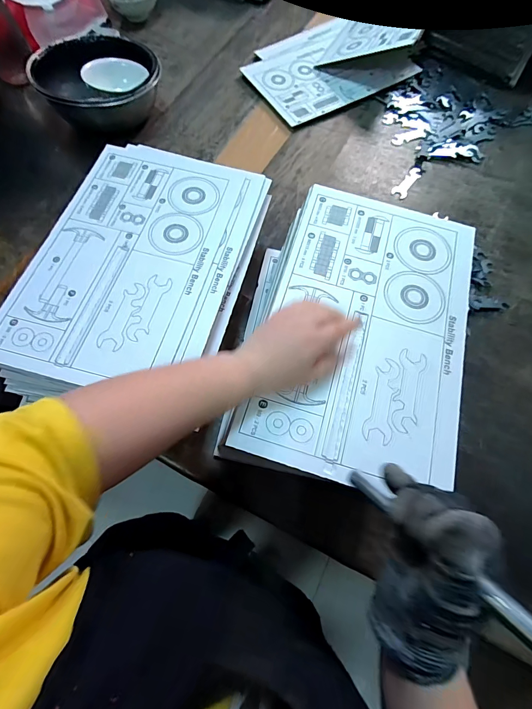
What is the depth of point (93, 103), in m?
0.679
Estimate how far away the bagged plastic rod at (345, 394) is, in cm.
37.1
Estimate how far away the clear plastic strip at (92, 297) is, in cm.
42.9
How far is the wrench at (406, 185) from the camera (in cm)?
71.6
